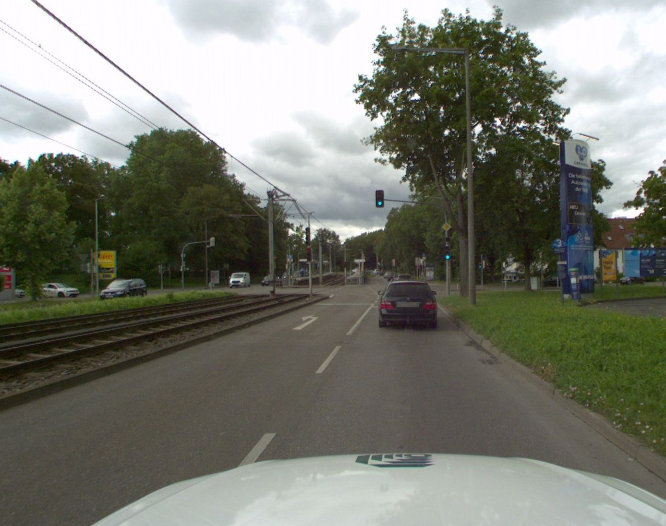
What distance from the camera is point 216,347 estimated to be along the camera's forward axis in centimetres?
1045

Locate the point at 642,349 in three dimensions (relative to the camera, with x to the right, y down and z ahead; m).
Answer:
(4.28, 1.18, 5.92)

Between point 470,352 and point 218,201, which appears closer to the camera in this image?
point 470,352

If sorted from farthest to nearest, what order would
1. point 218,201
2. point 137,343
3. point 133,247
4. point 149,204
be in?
point 218,201 > point 149,204 > point 133,247 > point 137,343

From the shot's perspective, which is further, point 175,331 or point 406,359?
point 175,331

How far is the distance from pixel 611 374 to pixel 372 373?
3564 millimetres

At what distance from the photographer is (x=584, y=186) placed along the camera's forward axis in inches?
819

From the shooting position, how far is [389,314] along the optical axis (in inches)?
507

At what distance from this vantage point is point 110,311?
811 inches

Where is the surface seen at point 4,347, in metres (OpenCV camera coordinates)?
(-6.57, 1.72, 10.29)

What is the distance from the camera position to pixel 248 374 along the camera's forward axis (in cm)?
770

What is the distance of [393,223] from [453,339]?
6602 centimetres

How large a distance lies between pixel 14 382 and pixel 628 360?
26.8 ft

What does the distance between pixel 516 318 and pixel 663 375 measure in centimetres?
629

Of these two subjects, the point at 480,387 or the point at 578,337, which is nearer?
the point at 480,387

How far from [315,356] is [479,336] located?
4.13m

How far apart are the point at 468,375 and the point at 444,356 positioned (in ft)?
5.79

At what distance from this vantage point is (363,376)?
7.40 metres

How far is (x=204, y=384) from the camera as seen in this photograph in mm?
6982

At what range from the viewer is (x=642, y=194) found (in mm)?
31546

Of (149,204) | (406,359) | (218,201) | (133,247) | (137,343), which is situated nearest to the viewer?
(406,359)

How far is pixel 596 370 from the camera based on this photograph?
5322 mm

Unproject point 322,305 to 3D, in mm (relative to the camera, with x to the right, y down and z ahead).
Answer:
(-378, 2149, 23446)
